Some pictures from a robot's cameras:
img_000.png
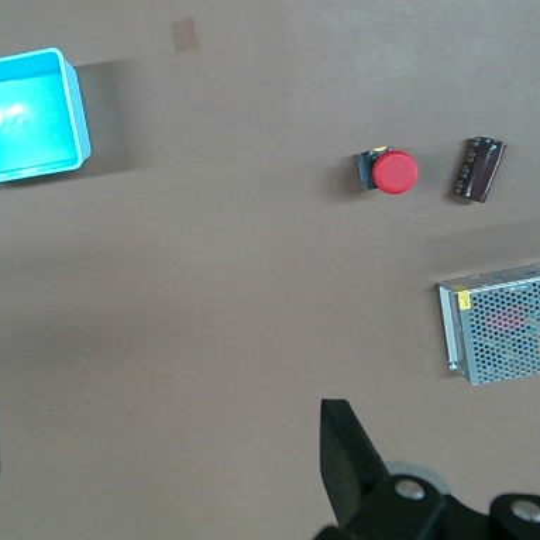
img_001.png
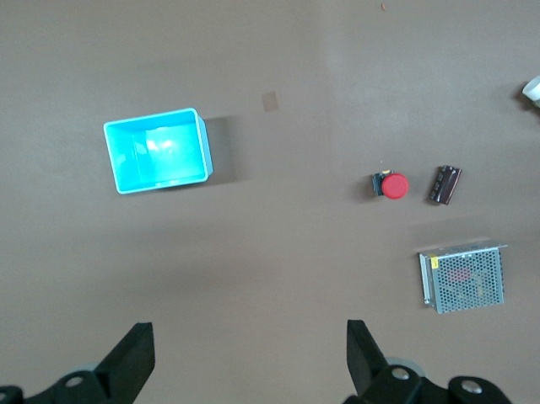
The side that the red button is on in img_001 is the right.
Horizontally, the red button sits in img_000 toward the right.
